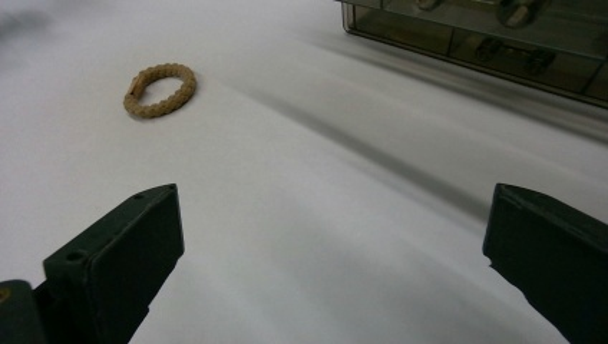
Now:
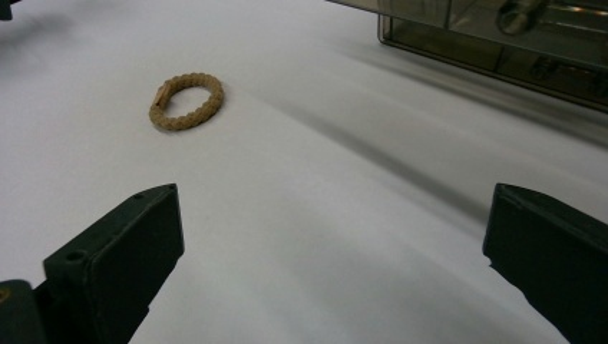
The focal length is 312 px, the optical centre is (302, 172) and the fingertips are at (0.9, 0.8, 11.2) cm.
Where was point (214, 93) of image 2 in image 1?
[186, 82]
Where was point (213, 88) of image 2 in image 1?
[185, 77]
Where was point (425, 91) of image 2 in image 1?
[385, 75]
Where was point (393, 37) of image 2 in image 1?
[357, 27]
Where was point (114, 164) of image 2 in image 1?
[89, 151]
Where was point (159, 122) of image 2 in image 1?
[133, 110]
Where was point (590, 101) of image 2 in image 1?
[527, 79]
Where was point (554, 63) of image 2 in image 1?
[496, 45]
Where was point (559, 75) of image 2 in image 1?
[500, 56]
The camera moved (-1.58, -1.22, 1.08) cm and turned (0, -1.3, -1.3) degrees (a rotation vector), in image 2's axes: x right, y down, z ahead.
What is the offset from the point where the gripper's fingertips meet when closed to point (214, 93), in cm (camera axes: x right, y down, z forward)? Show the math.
Same point in image 1: (186, 82)
Lens distortion: small
With the camera's turn undone = (186, 82) rotated by (0, 1.3, 1.3) degrees = (196, 80)
Shift in x = 196 - 214 = -18 px
Pixels from centre = 196 - 302 = -106 px
Depth = (focal length · move right - pixels from centre · move ahead) / shift = (312 · (-1.58) - (-106) · 1.08) / (-18) = (-492.96 - (-114.48)) / (-18) = -378.48 / (-18) = 21.0 cm
Right of the camera = (x - centre x) · depth / focal length = (214 - 302) · 21.0 / 312 = -5.9 cm
Down from the camera = (y - centre y) · depth / focal length = (93 - 172) · 21.0 / 312 = -5.3 cm
From the fingertips = (right, down, depth) - fingertips = (-5.9, -5.3, 21.0) - (0.9, 0.8, 11.2) = (-6.8, -6.1, 9.8) cm
Would closing now pinch that exact spot? no
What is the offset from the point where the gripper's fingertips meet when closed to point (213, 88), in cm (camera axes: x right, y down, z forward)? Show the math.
Same point in image 1: (185, 77)
Lens distortion: small
With the camera's turn undone = (185, 77) rotated by (0, 1.3, 1.3) degrees = (195, 75)
Shift in x = 195 - 213 = -18 px
Pixels from centre = 195 - 302 = -107 px
Depth = (focal length · move right - pixels from centre · move ahead) / shift = (312 · (-1.58) - (-107) · 1.08) / (-18) = (-492.96 - (-115.56)) / (-18) = -377.4 / (-18) = 21.0 cm
Right of the camera = (x - centre x) · depth / focal length = (213 - 302) · 21.0 / 312 = -6.0 cm
Down from the camera = (y - centre y) · depth / focal length = (88 - 172) · 21.0 / 312 = -5.7 cm
From the fingertips = (right, down, depth) - fingertips = (-6.0, -5.7, 21.0) - (0.9, 0.8, 11.2) = (-6.9, -6.5, 9.8) cm
Would closing now pinch that exact spot? no
